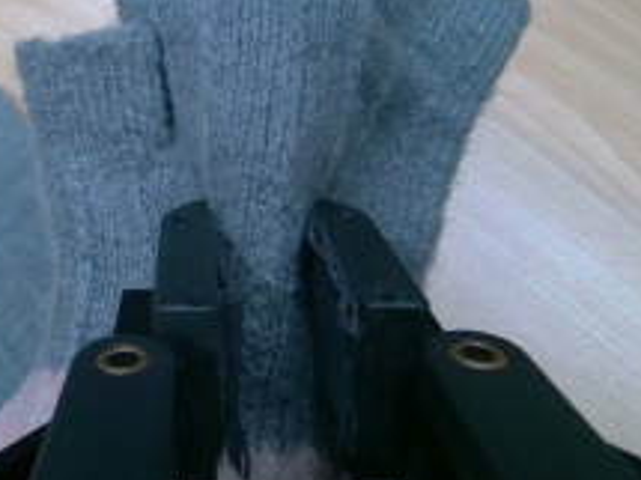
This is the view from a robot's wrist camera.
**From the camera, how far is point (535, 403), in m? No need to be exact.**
About 0.07 m.

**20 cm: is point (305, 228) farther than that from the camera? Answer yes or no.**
No.

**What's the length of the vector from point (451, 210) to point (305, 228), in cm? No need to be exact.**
About 15 cm.

